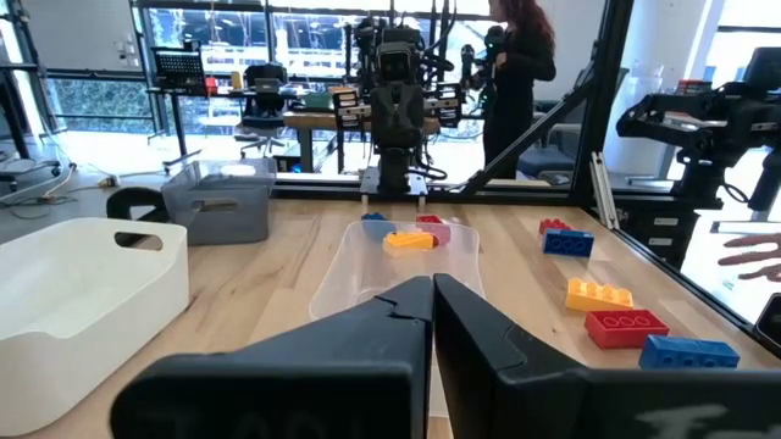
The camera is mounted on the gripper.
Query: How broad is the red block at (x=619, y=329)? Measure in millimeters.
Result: 36 mm.
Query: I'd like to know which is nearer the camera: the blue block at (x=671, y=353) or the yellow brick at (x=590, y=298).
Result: The blue block.
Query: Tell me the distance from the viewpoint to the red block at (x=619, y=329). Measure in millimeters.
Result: 373 mm.
